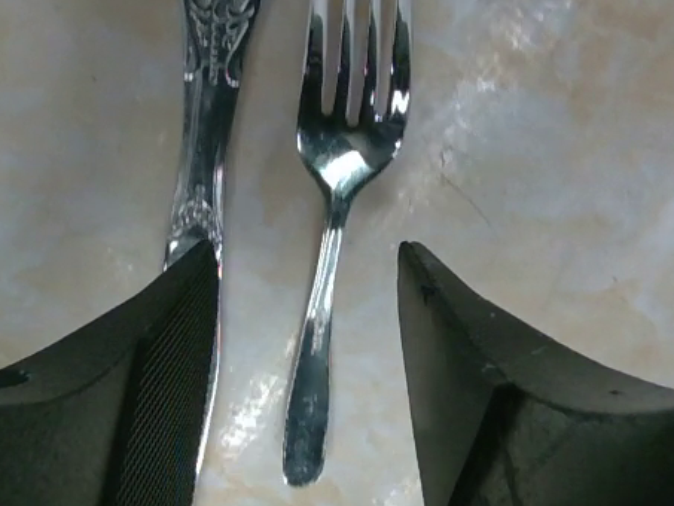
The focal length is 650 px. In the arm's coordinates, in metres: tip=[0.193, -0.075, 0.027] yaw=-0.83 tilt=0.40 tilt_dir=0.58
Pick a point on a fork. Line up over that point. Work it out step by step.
Fork: at (347, 149)
Where the gripper would land: (304, 225)
Offset right in the picture ≈ 0.010 m
Offset up in the picture ≈ 0.024 m
Picture right, in the arm's axes = (cos(yaw), sin(yaw)) = (cos(-0.83), sin(-0.83)) = (0.675, -0.738)
Picture up, in the arm's axes = (-sin(yaw), cos(yaw)) = (0.738, 0.675)
Move = offset right × picture right + offset up × picture up = 0.010 × (0.675, -0.738) + 0.024 × (0.738, 0.675) = (0.024, 0.009) m
Goal = tip + move = (0.193, -0.075) + (0.024, 0.009) = (0.217, -0.066) m
Distance to move = √(0.024² + 0.009²) = 0.026 m
Lined up to begin with (within 0.02 m)? 0.026 ≥ 0.02, so no
